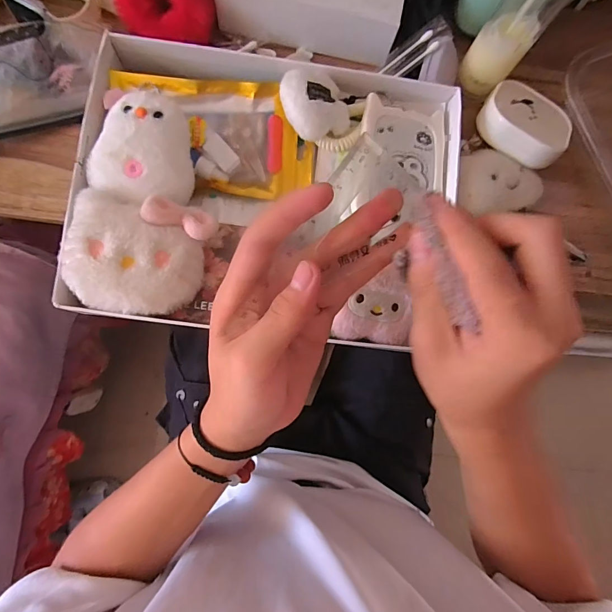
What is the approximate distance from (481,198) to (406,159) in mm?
72

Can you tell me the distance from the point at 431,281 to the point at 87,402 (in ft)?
2.832

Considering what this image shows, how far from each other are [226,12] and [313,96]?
0.131m

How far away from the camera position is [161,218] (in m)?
0.289

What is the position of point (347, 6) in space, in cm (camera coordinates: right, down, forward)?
(3.5, -25.9, 34.8)

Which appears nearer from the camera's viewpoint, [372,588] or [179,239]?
[372,588]

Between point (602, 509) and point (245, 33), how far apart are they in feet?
4.900

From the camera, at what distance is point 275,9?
1.176 ft

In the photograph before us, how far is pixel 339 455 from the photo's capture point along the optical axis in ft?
1.702

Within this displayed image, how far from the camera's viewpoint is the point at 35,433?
0.639 meters

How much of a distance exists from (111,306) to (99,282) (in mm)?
19

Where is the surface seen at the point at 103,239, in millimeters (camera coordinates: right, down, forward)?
(-148, -48, 282)

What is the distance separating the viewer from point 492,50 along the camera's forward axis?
0.344 metres

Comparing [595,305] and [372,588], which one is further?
[595,305]

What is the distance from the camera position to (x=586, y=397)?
1.162m

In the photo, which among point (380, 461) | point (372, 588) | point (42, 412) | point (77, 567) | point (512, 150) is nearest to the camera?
point (372, 588)

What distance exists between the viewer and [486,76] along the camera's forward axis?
1.183 feet

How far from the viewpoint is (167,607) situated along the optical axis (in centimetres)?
22.1

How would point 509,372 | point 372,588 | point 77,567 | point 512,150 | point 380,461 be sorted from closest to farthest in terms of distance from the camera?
point 509,372 → point 372,588 → point 77,567 → point 512,150 → point 380,461

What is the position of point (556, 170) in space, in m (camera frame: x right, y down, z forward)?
(0.250, -0.135, 0.403)

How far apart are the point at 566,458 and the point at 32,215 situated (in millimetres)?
1448

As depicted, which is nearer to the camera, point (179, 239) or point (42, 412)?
point (179, 239)

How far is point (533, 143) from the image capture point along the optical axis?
33.9 centimetres
